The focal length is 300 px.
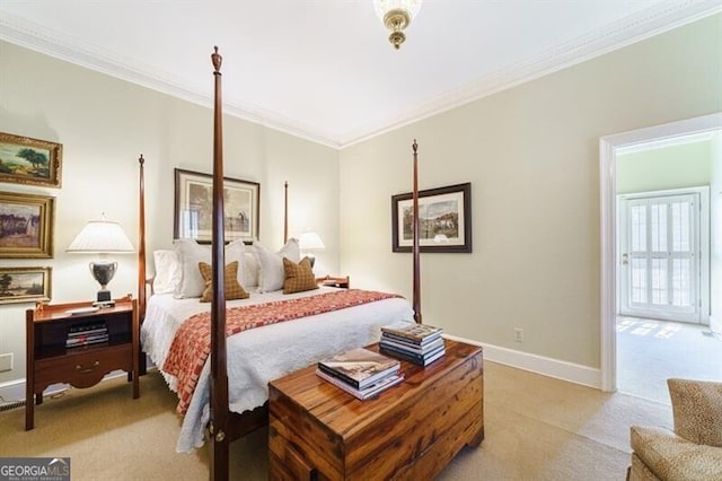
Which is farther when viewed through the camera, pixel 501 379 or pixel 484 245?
pixel 484 245

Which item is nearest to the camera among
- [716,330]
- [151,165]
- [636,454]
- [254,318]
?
[636,454]

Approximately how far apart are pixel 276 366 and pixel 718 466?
1.69m

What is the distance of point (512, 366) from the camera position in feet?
9.49

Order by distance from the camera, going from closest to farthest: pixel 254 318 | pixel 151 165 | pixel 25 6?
pixel 254 318, pixel 25 6, pixel 151 165

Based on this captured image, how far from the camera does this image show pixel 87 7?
212 centimetres

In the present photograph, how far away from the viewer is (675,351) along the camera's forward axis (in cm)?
320

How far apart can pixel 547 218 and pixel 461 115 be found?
4.76ft

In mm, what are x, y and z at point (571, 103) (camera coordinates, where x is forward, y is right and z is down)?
(2604, 1852, -1207)

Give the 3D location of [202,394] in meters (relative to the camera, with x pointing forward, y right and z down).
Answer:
(1.42, -0.76, 0.74)

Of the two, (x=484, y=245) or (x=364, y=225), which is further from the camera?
(x=364, y=225)

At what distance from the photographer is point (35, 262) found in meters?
2.34

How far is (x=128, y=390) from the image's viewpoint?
2.46 metres

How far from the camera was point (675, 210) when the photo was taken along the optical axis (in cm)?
448

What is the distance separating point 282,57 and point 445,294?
294 centimetres

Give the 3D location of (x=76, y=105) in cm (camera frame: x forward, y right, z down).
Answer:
(252, -243, -115)

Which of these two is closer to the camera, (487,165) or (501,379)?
(501,379)

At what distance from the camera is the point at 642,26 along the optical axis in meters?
2.24

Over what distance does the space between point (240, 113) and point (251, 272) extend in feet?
6.34

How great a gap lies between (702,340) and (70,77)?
7092 millimetres

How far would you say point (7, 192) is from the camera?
7.30ft

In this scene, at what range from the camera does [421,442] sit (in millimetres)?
1351

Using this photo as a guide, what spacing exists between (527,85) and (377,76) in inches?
57.1
